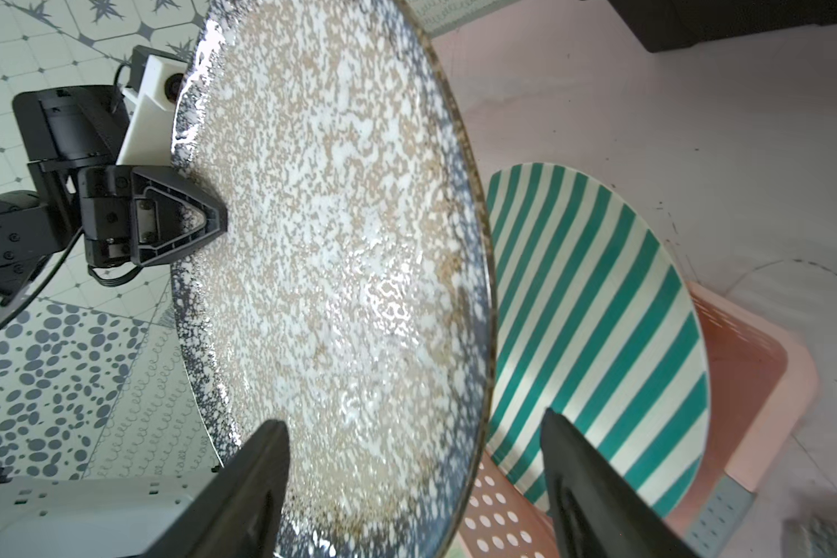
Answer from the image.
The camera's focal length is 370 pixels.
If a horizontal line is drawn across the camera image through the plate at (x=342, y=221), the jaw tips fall below it.
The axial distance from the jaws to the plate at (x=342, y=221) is 77 mm.
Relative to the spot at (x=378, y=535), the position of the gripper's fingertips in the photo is higher.
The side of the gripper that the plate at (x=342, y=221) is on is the left.
